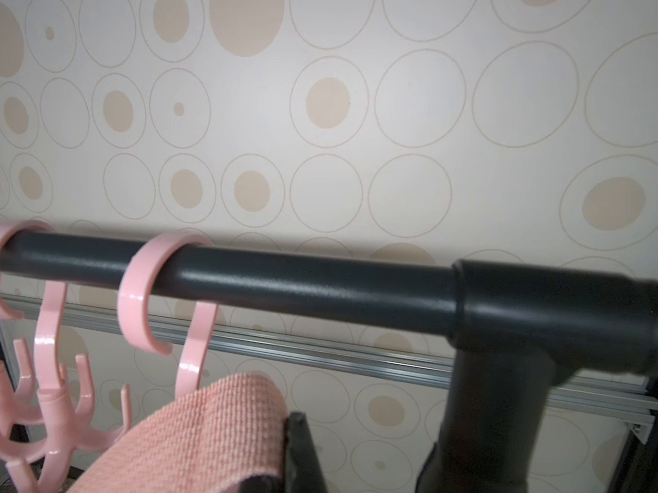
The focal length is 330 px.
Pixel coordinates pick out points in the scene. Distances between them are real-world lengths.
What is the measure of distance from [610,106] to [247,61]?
420mm

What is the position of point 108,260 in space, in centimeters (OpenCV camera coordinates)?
(-7.8, 0.5, 10.4)

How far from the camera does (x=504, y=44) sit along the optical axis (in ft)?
1.29

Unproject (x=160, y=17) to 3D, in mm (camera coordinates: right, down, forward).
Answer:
(-238, -301, 427)

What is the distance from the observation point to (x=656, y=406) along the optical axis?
0.46 meters

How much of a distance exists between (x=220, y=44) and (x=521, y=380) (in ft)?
1.59

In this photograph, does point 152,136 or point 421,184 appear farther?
point 152,136

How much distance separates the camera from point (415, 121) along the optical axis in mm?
425

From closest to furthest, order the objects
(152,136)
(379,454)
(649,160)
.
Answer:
(649,160)
(152,136)
(379,454)

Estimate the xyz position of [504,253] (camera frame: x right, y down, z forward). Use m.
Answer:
(0.220, 0.009, 0.457)

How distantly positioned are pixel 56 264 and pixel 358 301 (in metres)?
0.11

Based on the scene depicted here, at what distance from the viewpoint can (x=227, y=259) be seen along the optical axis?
0.329 ft

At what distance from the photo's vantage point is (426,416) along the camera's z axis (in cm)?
54.8

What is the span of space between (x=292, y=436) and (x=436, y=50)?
43.1cm

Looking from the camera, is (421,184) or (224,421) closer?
(224,421)

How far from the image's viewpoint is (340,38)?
0.41m

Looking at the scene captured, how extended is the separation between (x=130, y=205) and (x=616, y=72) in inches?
25.86

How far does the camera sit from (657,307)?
0.274 feet

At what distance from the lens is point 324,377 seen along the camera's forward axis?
1.835ft

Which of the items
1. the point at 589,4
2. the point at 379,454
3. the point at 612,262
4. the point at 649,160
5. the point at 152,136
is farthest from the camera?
the point at 379,454

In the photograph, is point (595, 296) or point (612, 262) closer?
point (595, 296)

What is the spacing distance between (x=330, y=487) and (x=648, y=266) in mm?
581

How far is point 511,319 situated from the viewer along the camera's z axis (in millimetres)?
85
